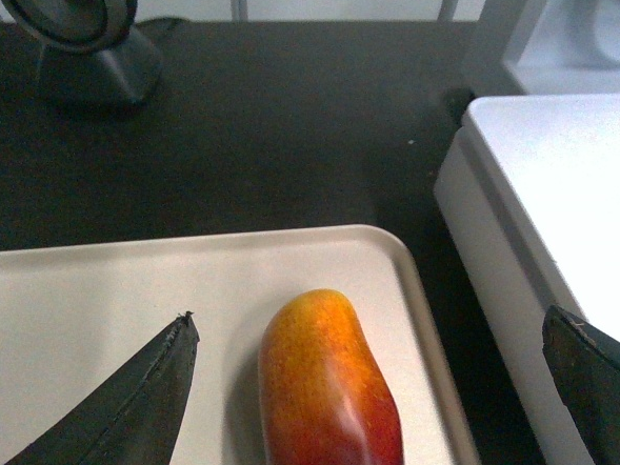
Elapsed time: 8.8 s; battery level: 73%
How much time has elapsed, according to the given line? The elapsed time is 8.8 s.
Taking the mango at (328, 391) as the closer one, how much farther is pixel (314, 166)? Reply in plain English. By about 16.5 centimetres.
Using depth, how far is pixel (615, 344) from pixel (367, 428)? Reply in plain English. I get 10.9 centimetres.
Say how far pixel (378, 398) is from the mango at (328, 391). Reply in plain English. About 2.2 centimetres apart.
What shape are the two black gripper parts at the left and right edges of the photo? They are pointed wedges that taper towards their tips.
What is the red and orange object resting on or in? a beige tray
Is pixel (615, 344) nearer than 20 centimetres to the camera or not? Yes.
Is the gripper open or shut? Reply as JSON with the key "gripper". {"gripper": "open"}
